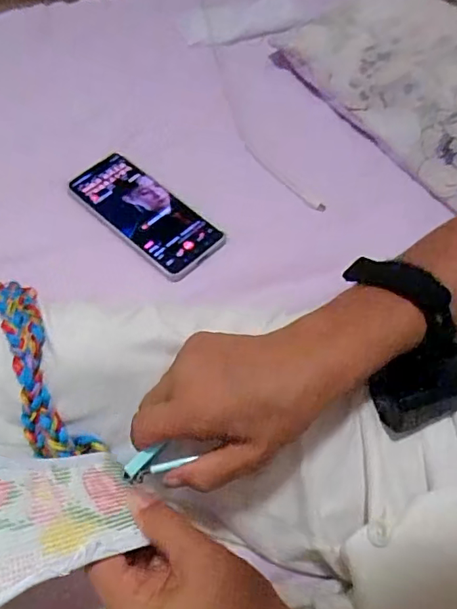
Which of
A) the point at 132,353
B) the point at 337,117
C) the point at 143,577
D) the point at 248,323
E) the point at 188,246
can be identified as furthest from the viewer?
the point at 337,117

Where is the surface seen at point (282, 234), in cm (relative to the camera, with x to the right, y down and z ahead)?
(4.9, -7.0, 54.0)

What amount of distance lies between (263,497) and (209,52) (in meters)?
0.594

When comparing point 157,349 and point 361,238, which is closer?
point 157,349

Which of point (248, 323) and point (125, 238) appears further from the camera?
point (125, 238)

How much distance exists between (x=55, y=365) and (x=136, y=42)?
0.542m

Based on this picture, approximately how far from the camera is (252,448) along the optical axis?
289 mm

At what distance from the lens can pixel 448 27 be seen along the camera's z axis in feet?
2.115

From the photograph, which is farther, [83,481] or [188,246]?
[188,246]

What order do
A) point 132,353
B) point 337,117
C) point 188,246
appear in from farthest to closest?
point 337,117 > point 188,246 > point 132,353

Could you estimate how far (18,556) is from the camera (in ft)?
0.727

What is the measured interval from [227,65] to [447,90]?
259 millimetres

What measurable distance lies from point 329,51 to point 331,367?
0.494 m

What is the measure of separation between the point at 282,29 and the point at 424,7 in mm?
184

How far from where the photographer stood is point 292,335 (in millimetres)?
323

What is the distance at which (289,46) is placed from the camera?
66.9cm

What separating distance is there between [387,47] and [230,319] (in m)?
0.428

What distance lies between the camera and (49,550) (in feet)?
0.763

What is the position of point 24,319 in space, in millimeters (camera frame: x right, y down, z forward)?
(-146, 12, 346)

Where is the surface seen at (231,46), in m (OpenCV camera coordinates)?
(-0.004, -0.347, 0.720)

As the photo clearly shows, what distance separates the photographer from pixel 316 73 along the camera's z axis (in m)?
0.656

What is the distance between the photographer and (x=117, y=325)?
1.142 feet

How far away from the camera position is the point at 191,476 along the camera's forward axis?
11.75 inches
